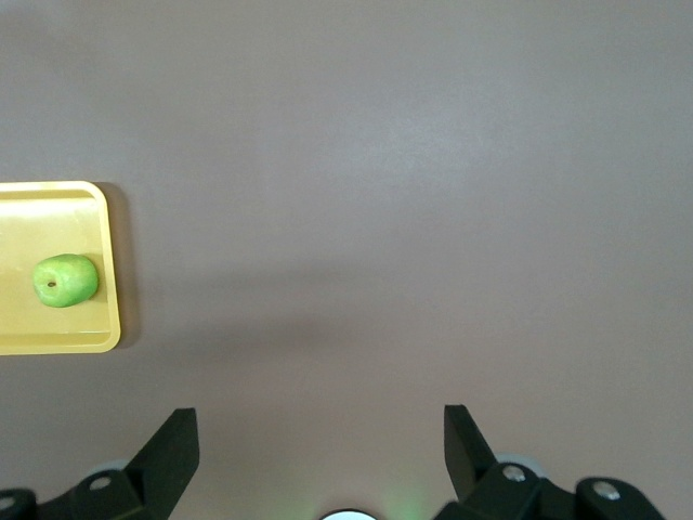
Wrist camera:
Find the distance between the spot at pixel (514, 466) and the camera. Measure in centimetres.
10.6 centimetres
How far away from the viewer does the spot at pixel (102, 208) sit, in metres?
0.612 metres
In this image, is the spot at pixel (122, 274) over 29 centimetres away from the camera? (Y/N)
Y
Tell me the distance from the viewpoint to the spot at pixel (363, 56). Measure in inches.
23.6 inches
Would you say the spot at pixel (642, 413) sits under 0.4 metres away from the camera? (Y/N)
N
